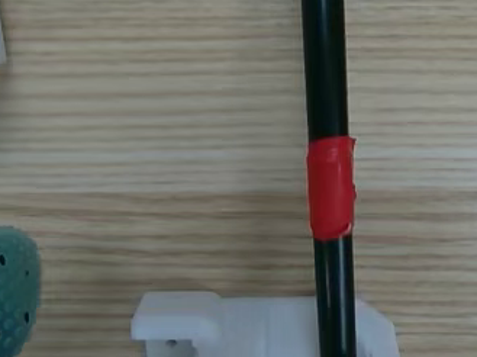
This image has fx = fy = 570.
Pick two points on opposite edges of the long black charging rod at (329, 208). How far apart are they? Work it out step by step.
Physical size ≈ 1.2 cm
Opposite edges: (311, 209), (353, 207)
Size in the image = √((353 − 311)² + (209 − 207)²) = 42 px
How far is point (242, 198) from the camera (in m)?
0.186
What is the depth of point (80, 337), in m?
0.199
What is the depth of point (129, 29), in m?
0.166
